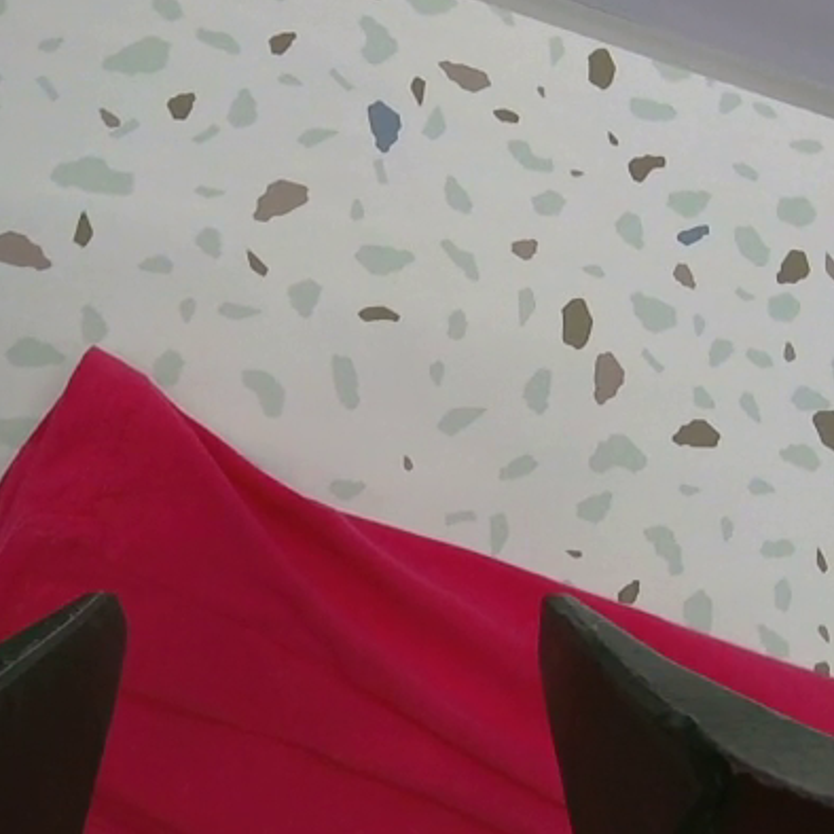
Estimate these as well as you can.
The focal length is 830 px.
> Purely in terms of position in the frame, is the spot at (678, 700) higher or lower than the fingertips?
lower
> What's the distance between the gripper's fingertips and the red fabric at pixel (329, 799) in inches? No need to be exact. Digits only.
5
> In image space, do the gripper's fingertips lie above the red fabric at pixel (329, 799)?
yes
